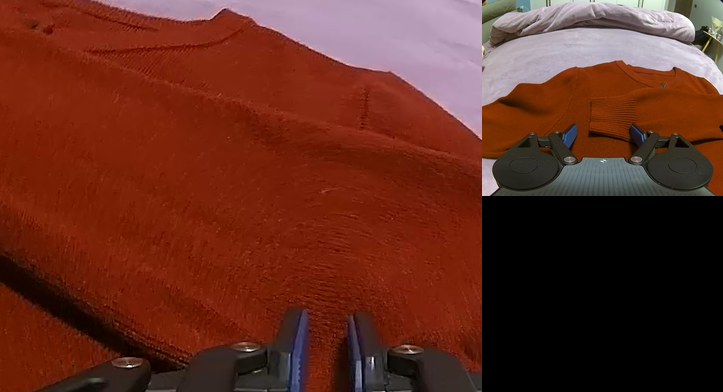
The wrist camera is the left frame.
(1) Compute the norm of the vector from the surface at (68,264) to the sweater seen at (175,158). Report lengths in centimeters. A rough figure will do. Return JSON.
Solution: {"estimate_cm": 7}
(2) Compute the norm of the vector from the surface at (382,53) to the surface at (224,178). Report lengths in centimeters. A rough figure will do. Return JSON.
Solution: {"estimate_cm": 20}
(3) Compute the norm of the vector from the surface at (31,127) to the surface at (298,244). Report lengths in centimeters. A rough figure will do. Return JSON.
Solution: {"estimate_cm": 11}
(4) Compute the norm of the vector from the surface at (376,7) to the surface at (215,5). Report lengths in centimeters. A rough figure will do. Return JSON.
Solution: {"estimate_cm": 15}
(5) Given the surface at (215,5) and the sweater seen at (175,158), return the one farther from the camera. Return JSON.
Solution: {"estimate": "surface at (215,5)"}
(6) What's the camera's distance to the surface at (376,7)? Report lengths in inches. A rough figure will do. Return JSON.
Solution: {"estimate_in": 17}
